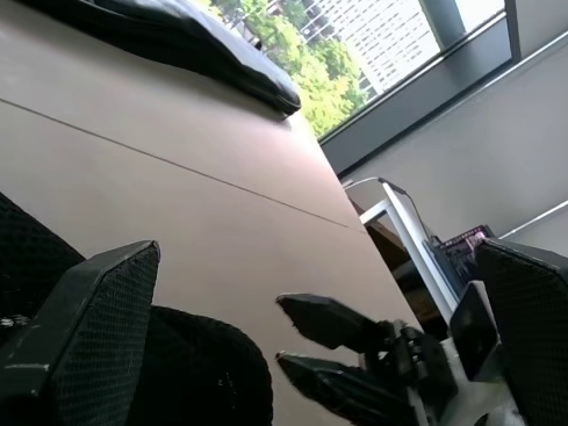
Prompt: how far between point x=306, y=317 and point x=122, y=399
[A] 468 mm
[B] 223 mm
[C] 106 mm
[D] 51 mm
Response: [B]

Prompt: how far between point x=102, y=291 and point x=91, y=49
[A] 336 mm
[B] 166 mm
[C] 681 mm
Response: [A]

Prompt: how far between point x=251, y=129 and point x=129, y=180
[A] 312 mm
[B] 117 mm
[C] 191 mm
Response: [A]

